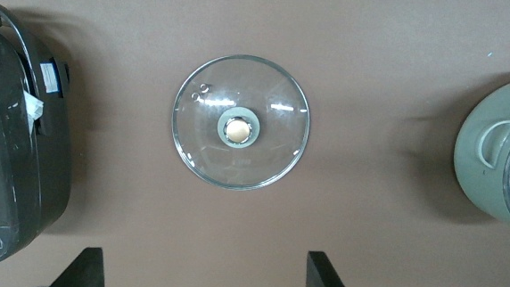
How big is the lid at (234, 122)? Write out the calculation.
Actual size ~ 24.1 cm
Endpoints: (172, 122), (308, 122)
Size in the image = 308 - 172 = 136 px
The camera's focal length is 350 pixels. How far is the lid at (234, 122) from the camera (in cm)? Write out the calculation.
Distance from the camera = focal length * actual size / size in the image = 350 * 24.1 / 136 = 62.0 cm
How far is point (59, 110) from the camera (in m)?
0.540
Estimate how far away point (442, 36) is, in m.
0.565
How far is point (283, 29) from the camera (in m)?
0.576
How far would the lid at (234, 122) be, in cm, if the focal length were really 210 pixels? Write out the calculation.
Distance from the camera = focal length * actual size / size in the image = 210 * 24.1 / 136 = 37.2 cm
